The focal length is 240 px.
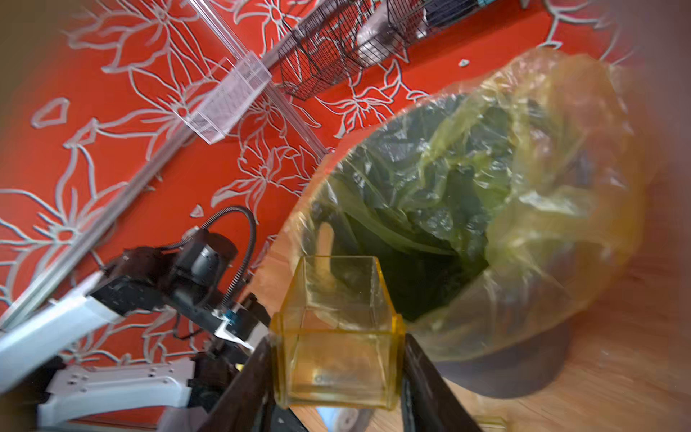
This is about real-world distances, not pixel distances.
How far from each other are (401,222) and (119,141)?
0.732 meters

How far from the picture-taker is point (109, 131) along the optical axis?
60.4cm

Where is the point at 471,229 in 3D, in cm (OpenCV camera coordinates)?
(18.5, 2.4, 33.6)

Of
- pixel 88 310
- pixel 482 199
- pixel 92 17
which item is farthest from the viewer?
pixel 92 17

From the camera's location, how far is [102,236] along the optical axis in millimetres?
619

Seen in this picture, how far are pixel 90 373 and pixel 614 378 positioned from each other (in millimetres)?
713

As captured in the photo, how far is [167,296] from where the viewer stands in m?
0.335

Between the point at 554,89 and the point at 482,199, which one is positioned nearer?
the point at 554,89

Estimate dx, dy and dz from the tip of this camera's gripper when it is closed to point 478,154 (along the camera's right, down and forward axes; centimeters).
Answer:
(13.2, -10.0, 13.4)

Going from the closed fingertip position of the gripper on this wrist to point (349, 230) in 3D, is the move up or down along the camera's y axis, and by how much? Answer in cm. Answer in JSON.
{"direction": "up", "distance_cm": 2.7}

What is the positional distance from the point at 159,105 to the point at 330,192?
0.670m

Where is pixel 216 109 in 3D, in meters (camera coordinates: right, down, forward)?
(-0.329, -0.256, 0.656)

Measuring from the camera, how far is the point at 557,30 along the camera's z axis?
1.421 ft

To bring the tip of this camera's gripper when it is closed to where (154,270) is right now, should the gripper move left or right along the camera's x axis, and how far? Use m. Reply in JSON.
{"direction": "left", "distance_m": 0.257}

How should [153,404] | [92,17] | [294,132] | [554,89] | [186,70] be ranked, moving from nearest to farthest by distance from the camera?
[554,89] → [153,404] → [92,17] → [186,70] → [294,132]

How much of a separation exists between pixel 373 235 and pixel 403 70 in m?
0.500

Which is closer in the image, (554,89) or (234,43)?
(554,89)

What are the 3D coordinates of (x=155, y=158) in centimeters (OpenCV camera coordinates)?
(-50.8, -13.6, 67.1)

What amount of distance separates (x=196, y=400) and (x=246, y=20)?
0.838 metres

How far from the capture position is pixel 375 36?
445 millimetres

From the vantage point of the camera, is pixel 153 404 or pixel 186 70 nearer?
pixel 153 404

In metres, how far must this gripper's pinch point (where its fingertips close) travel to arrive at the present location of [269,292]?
0.697

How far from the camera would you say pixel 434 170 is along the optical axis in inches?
10.95

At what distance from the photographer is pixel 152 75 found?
65.1 cm

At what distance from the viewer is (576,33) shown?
42.5 cm

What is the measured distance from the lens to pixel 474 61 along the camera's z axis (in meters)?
0.536

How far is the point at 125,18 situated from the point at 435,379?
0.915 metres
